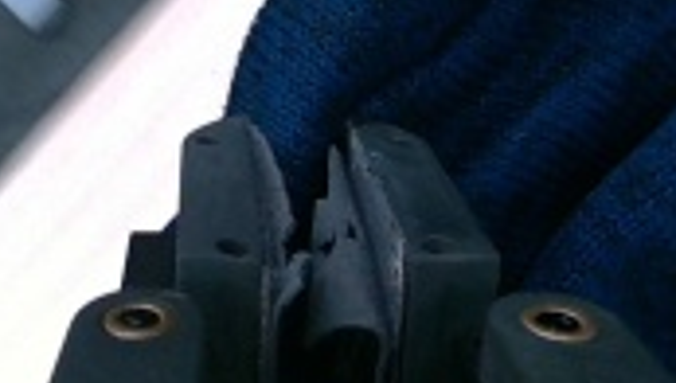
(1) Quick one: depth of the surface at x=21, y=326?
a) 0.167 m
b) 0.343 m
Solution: b
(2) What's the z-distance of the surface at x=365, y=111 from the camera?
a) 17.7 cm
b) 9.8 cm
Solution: b
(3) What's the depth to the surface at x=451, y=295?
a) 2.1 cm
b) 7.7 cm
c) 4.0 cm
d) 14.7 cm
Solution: b
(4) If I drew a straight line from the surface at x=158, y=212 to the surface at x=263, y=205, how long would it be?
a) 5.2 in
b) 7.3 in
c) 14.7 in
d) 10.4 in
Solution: d
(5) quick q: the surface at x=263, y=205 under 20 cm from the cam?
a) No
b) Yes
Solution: b
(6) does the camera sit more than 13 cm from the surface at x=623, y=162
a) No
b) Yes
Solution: a
